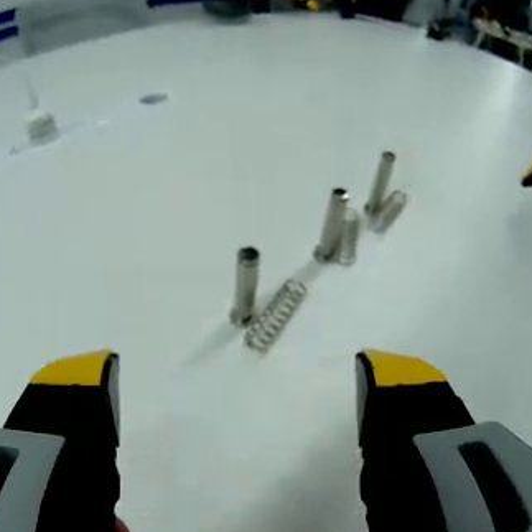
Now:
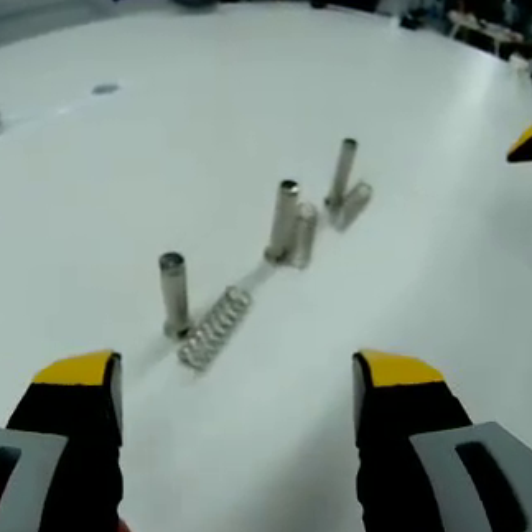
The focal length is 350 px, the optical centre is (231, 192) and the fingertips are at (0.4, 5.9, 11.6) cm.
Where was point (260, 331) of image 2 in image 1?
[314, 320]
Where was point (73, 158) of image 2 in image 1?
[129, 164]
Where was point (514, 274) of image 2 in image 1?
out of view
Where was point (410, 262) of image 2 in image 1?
[441, 263]
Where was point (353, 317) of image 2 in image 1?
[391, 313]
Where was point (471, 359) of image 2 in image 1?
[491, 357]
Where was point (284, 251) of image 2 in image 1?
[331, 250]
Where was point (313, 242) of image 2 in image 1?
[356, 243]
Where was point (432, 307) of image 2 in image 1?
[459, 305]
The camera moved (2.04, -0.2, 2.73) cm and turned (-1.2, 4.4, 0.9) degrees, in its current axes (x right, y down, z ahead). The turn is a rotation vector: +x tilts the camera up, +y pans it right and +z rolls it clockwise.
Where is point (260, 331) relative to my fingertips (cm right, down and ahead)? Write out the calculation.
Same point in image 1: (314, 320)
Lens distortion: too large to triangulate
Depth ≈ 18.0 cm
Right of the camera ≈ 1.6 cm
Down from the camera ≈ 7.6 cm
From the fingertips = (right, down, depth) − fingertips = (1.6, 7.6, 18.0) − (0.4, 5.9, 11.6) = (1.2, 1.7, 6.4) cm
Would closing now pinch that exact spot? no
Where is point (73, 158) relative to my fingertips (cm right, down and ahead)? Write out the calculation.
Same point in image 1: (129, 164)
Lens distortion: too large to triangulate
Depth ≈ 30.5 cm
Right of the camera ≈ -14.9 cm
Down from the camera ≈ -3.2 cm
From the fingertips = (right, down, depth) − fingertips = (-14.9, -3.2, 30.5) − (0.4, 5.9, 11.6) = (-15.3, -9.1, 18.9) cm
Would closing now pinch that exact spot? no
